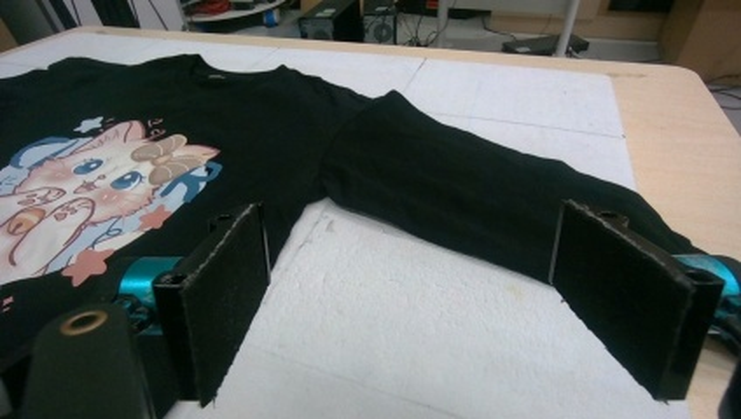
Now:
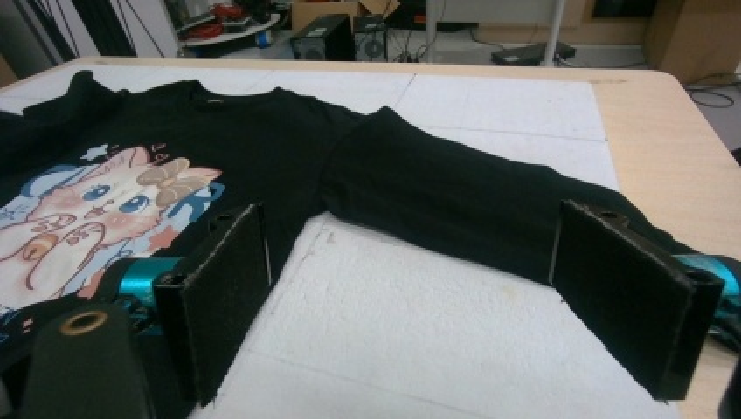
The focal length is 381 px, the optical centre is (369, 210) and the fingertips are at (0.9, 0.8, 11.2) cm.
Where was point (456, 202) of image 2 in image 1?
[463, 194]
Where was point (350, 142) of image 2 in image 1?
[355, 126]
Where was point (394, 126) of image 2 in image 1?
[401, 112]
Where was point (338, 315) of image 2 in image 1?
[334, 308]
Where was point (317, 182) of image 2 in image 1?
[318, 166]
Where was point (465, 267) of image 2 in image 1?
[470, 264]
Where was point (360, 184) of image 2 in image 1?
[364, 170]
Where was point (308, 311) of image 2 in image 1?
[303, 303]
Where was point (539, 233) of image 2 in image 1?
[548, 230]
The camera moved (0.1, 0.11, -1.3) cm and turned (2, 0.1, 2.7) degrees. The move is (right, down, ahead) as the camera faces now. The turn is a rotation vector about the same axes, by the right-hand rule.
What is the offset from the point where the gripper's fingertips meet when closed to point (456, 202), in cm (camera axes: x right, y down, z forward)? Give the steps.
Match in image 1: (463, 194)
Lens distortion: small
Corrected for the turn = (463, 194) rotated by (-2, -0.1, -2.7) degrees = (462, 203)
Parallax in x = 462 - 456 = 6 px, too small to triangulate
Estimated depth ≈ 26.7 cm
Right of the camera = (x - centre x) × depth / focal length = (456 - 369) × 26.7 / 381 = 6.1 cm
Down from the camera = (y - centre y) × depth / focal length = (202 - 210) × 26.7 / 381 = -0.6 cm
Offset = (right, down, depth) - fingertips = (6.1, -0.6, 26.7) - (0.9, 0.8, 11.2) = (5.2, -1.4, 15.5) cm
Between the fingers? no
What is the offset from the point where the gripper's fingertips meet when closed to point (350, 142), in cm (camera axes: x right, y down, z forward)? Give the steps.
Match in image 1: (355, 126)
Lens distortion: small
Corrected for the turn = (355, 126) rotated by (-2, -0.1, -2.7) degrees = (351, 141)
Parallax in x = 351 - 350 = 1 px, too small to triangulate
Estimated depth ≈ 33.6 cm
Right of the camera = (x - centre x) × depth / focal length = (350 - 369) × 33.6 / 381 = -1.7 cm
Down from the camera = (y - centre y) × depth / focal length = (142 - 210) × 33.6 / 381 = -6.0 cm
Offset = (right, down, depth) - fingertips = (-1.7, -6.0, 33.6) - (0.9, 0.8, 11.2) = (-2.6, -6.8, 22.4) cm
Between the fingers? no
